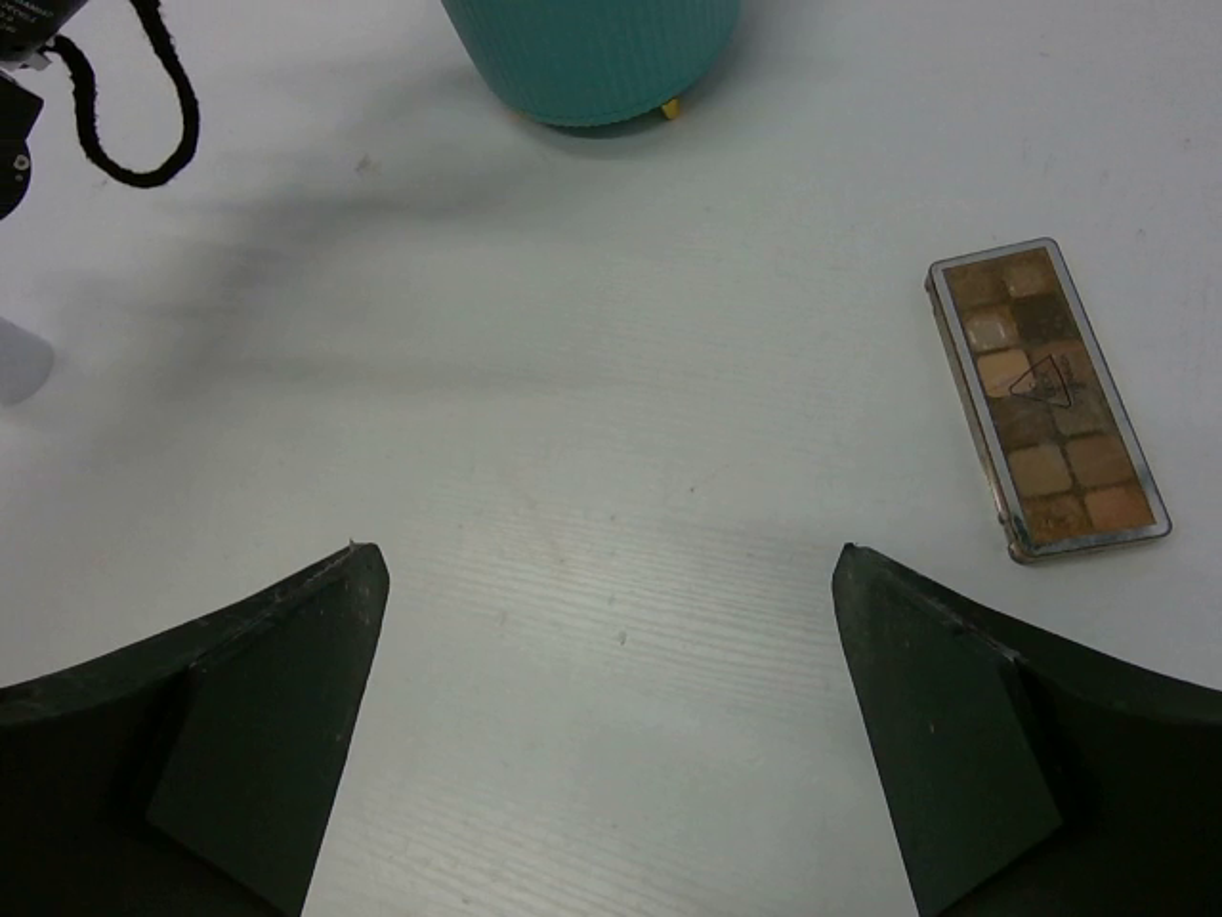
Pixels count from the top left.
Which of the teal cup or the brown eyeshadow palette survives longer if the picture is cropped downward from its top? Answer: the brown eyeshadow palette
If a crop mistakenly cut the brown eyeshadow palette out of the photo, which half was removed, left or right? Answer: right
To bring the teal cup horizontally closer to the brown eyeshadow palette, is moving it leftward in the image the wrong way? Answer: yes
